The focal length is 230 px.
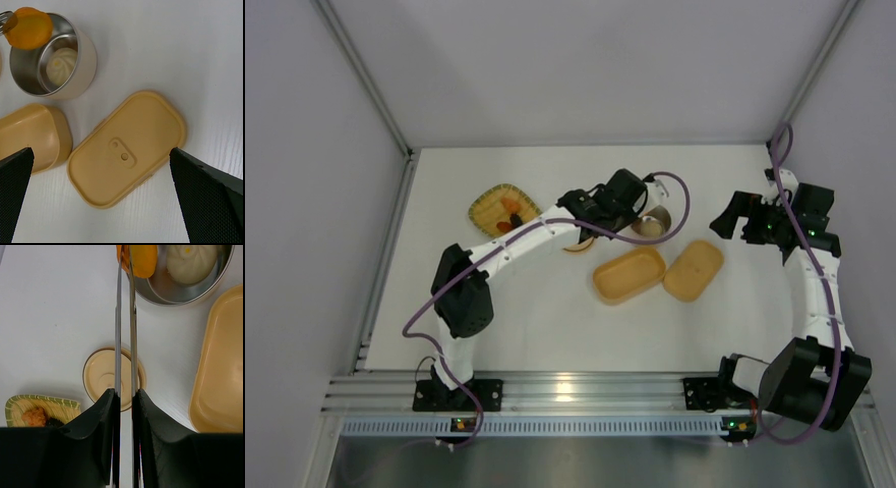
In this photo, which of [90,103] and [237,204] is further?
[90,103]

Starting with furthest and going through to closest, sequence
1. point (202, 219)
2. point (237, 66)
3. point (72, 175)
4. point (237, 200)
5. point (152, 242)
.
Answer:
point (72, 175) > point (152, 242) > point (237, 66) > point (202, 219) > point (237, 200)

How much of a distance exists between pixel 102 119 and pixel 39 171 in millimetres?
124

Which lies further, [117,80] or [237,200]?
[117,80]

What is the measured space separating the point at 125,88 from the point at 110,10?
0.401 feet

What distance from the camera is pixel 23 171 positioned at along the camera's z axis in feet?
0.419

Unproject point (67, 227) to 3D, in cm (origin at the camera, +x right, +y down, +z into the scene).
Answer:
(-8.5, 16.6, 34.9)

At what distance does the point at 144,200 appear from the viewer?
0.314 m

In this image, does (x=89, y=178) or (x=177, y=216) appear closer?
(x=177, y=216)

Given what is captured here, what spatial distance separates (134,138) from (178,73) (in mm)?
105

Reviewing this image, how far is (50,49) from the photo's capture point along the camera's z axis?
1.171 feet

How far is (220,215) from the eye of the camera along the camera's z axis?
0.089 metres

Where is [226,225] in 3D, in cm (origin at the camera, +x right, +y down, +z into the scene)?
(3.8, 3.7, 8.4)

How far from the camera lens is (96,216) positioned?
33.5cm

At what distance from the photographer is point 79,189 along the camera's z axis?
336 millimetres

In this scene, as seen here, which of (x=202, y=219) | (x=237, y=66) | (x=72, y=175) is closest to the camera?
(x=202, y=219)

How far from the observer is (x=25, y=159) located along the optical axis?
131 mm

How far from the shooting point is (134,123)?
1.035 feet

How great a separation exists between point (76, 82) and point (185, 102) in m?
0.146

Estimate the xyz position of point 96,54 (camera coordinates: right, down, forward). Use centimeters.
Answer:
(-3.8, -10.0, 33.6)

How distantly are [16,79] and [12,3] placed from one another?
187 mm

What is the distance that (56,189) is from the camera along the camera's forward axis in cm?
35.8

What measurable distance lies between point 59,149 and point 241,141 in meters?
0.232
